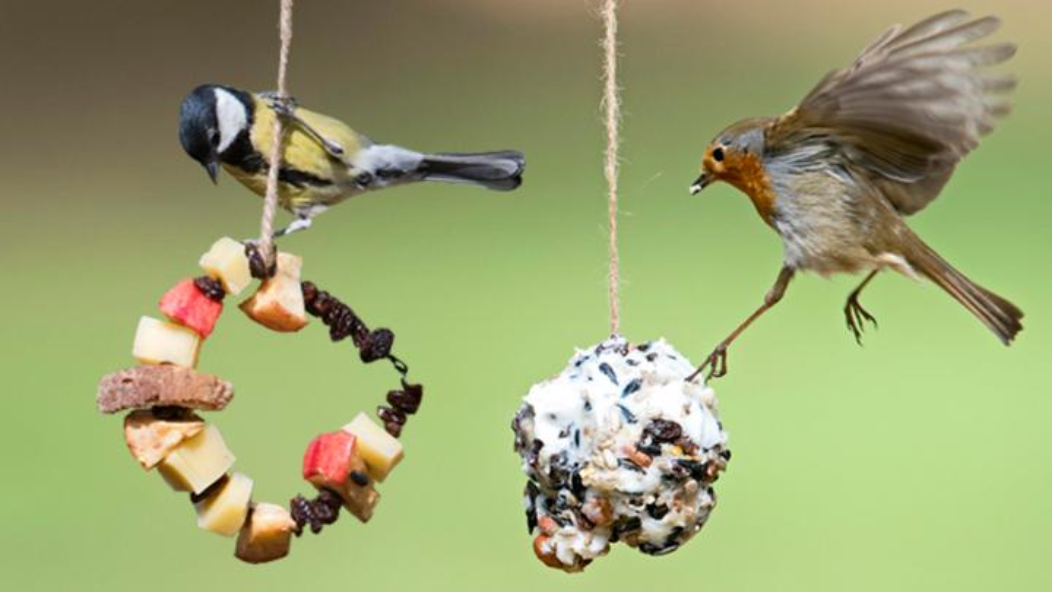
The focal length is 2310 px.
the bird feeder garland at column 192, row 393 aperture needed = 0.120 meters.
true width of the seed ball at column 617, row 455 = 0.087 meters.
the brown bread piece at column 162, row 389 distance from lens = 0.911 meters.
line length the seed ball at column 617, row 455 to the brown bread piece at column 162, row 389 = 0.181 meters.
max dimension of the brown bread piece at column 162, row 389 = 0.053 meters.
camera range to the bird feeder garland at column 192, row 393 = 0.916 meters.
